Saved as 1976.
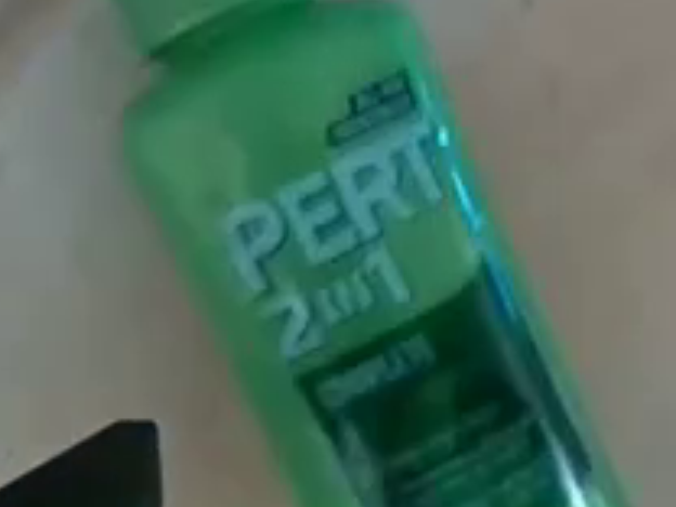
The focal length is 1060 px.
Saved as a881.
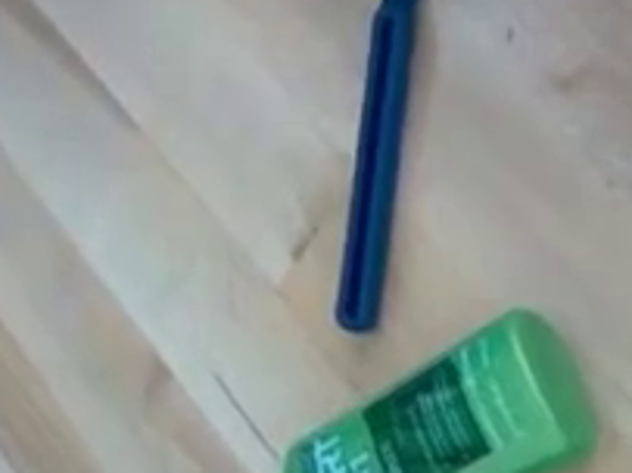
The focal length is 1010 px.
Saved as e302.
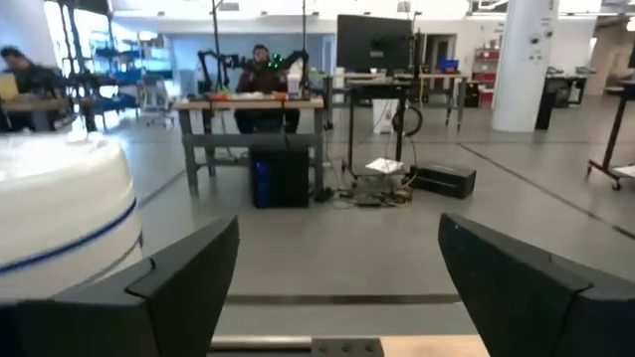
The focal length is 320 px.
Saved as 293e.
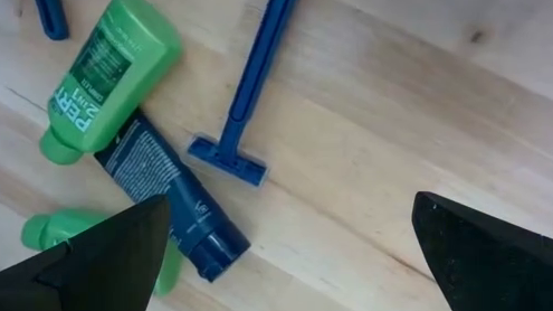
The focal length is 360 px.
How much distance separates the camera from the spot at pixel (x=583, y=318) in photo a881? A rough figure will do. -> Roughly 238 millimeters from the viewpoint.
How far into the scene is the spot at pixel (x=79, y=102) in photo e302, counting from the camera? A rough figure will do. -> It's roughly 2886 millimeters from the lens.
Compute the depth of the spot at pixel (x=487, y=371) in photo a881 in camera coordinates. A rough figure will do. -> 224 millimeters or so.
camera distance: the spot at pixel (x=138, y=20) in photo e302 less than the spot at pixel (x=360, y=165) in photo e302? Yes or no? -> no
